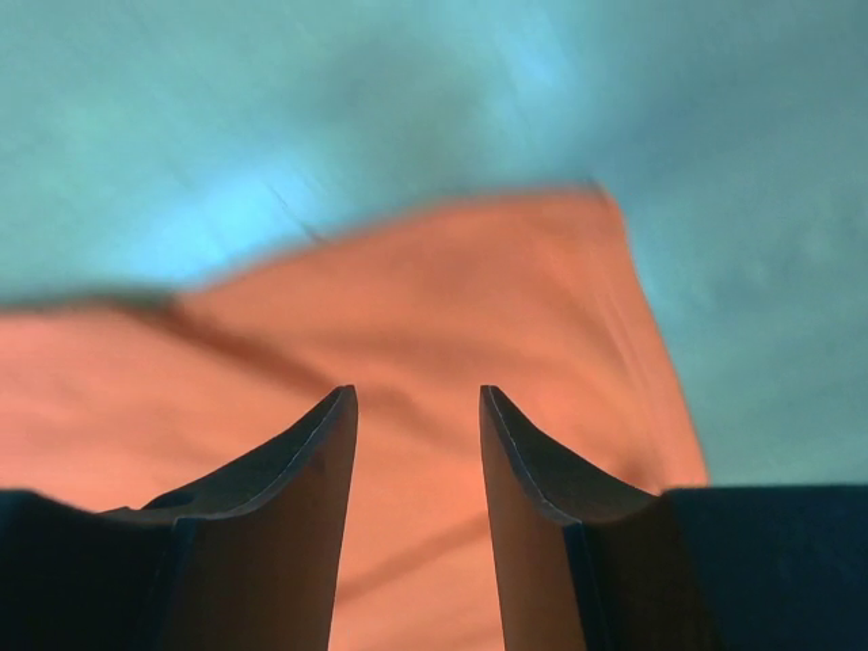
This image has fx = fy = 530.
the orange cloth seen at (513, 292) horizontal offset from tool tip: right by 1.4 inches
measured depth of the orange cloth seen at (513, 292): 8.1 inches
